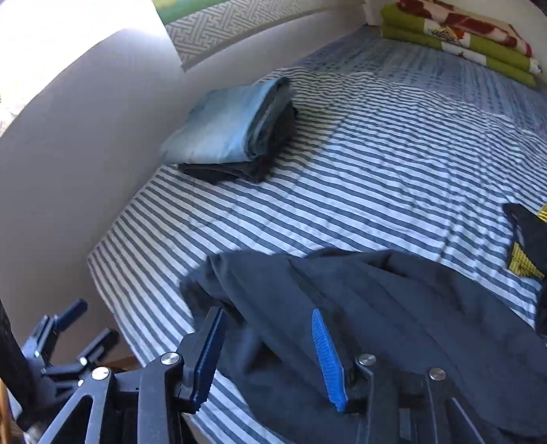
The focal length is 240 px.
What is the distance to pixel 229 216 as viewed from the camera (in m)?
0.436

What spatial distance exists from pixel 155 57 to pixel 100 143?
28.1 centimetres

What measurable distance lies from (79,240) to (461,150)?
973 millimetres

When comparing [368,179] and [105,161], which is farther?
[105,161]

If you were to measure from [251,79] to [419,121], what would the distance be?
1.999 feet

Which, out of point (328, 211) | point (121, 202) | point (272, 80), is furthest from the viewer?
point (121, 202)

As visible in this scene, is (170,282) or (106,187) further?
(106,187)

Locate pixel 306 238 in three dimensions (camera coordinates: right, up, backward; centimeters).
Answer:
(5.0, -2.4, -36.4)

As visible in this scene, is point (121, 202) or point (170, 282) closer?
point (170, 282)

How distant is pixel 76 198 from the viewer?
1.640 feet

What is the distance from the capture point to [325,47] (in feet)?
3.110

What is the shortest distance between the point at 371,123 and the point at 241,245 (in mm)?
388

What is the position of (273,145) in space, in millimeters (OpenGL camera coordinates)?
(0, 165, -513)

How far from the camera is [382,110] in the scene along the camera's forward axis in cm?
50.9

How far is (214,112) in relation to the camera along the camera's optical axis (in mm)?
520

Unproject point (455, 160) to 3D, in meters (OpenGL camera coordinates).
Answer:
(0.351, 0.132, -0.369)

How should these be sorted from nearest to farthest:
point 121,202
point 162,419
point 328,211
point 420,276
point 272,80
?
point 162,419 → point 420,276 → point 328,211 → point 272,80 → point 121,202

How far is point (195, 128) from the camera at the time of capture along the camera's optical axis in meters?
0.519

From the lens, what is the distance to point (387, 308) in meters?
0.222

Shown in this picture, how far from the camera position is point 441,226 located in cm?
30.7

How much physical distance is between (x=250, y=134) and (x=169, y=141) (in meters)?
0.228

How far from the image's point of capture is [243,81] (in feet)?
2.549

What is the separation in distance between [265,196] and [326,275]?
21.6 centimetres
